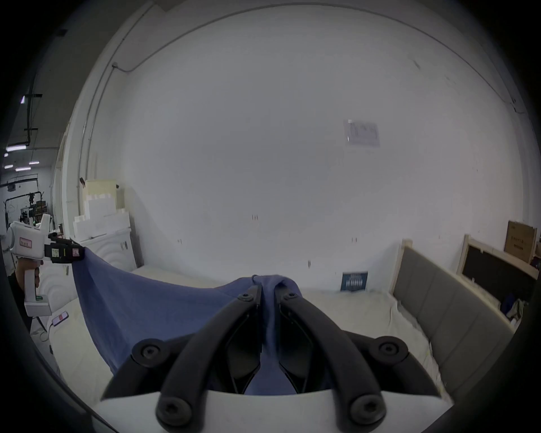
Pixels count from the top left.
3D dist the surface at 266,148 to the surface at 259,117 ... 22.0 cm
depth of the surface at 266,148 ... 91.0 cm
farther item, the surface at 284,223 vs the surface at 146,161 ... The surface at 146,161
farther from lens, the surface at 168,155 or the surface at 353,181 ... The surface at 168,155
